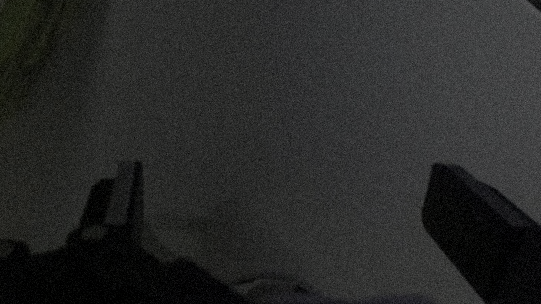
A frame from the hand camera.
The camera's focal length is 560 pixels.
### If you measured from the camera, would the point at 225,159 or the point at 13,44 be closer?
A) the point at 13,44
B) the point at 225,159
A)

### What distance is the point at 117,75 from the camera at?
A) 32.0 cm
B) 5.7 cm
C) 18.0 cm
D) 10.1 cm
A)

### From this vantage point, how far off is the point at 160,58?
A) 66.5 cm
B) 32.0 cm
B)

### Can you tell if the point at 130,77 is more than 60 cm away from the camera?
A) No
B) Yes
A)

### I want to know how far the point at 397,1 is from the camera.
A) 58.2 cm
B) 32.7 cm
B)

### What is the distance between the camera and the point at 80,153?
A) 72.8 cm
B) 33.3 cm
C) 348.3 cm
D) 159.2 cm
B)

